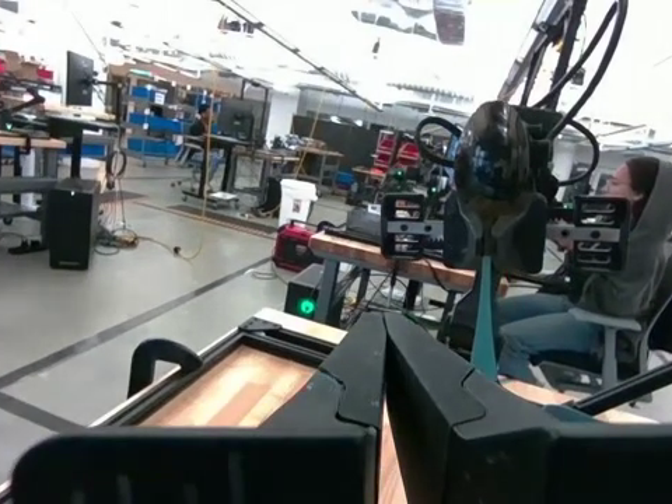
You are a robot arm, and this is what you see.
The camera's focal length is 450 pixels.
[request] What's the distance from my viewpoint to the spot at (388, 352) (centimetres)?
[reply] Estimated at 8.6cm.
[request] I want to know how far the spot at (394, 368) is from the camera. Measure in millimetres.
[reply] Somewhere near 87mm.
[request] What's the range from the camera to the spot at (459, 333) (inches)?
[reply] It's 26.3in away.
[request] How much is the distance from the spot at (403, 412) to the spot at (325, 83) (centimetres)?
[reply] About 550.5cm, straight-line.
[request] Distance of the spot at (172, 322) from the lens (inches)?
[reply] Around 108.7in.
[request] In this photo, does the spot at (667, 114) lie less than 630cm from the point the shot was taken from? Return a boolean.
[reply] True
